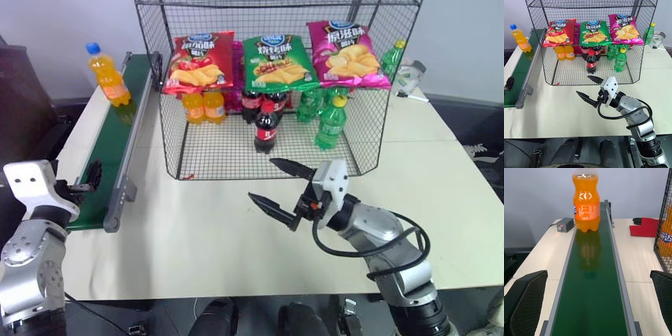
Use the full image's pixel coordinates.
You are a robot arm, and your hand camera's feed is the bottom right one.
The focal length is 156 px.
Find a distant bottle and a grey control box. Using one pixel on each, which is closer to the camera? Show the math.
Distant bottle: at (586, 203), depth ≈ 34.8 cm
Grey control box: at (565, 225), depth ≈ 57.7 cm
Comparison: 34.8 < 57.7
Answer: distant bottle
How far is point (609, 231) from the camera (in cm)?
38.5
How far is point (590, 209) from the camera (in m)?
0.355
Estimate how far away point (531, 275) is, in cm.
8.8
